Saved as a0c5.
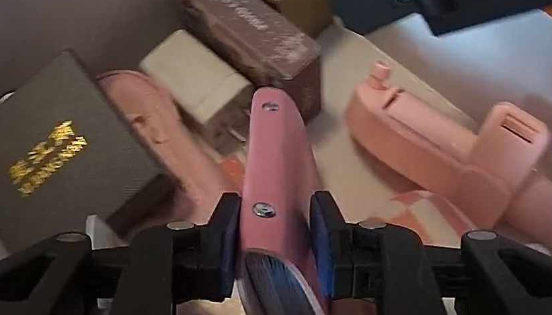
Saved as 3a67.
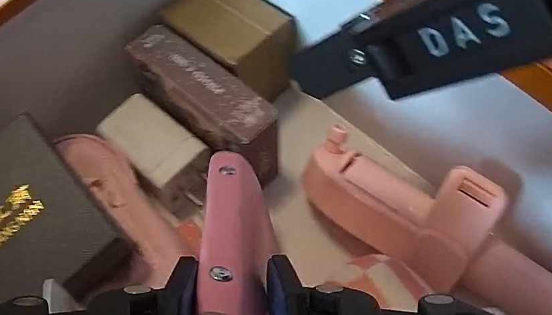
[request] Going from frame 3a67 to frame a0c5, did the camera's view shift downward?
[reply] Yes.
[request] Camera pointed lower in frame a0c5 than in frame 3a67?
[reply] Yes.
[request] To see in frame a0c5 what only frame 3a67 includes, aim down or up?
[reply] Up.
